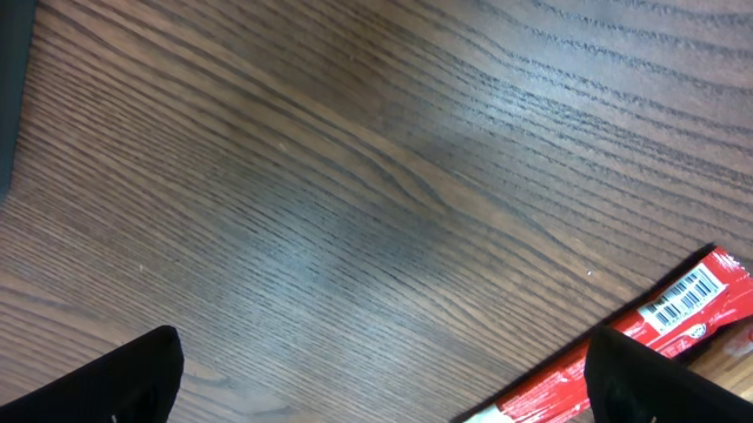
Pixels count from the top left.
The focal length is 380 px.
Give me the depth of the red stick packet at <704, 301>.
0.167 m.

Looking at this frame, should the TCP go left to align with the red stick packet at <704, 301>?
No.

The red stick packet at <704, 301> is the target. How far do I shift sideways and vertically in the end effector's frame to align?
Right by 0.145 m, then down by 0.036 m.

